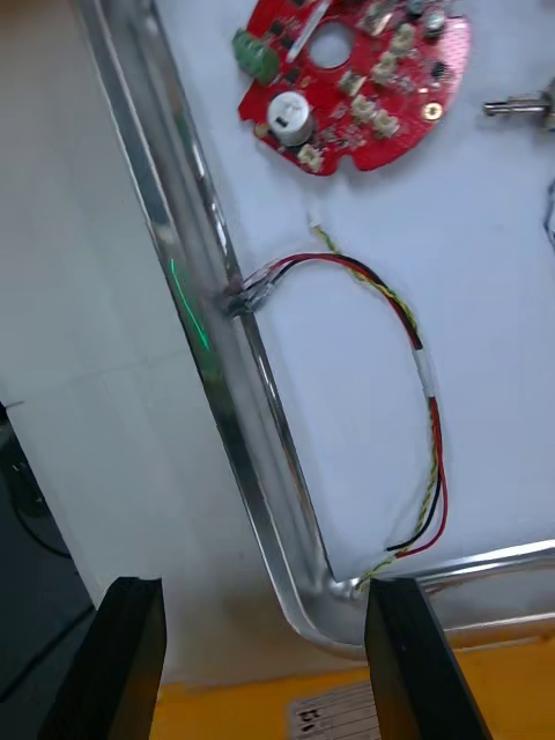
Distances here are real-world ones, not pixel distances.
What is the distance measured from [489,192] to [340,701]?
26.9 cm

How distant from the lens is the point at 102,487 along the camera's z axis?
257mm

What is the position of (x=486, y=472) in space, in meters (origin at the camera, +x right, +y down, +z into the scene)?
(0.108, 0.051, 0.225)

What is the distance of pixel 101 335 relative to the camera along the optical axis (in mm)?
234

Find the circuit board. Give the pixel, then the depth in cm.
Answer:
(353, 75), 18.1 cm

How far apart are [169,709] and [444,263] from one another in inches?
11.84

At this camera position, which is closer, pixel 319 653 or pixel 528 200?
pixel 528 200

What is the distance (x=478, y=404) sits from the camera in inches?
8.55

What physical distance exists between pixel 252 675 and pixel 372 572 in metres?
0.107

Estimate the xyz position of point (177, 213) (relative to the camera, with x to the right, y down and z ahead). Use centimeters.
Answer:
(-3.8, -6.6, 19.2)

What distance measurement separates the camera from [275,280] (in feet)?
0.706

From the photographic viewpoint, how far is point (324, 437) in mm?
231

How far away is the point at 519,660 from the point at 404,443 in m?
0.132

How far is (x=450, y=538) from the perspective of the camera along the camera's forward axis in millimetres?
235

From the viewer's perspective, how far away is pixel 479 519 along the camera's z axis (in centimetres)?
23.1

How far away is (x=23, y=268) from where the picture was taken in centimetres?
23.1

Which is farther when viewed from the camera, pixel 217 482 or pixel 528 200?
pixel 217 482

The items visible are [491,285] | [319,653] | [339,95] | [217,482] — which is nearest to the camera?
[339,95]
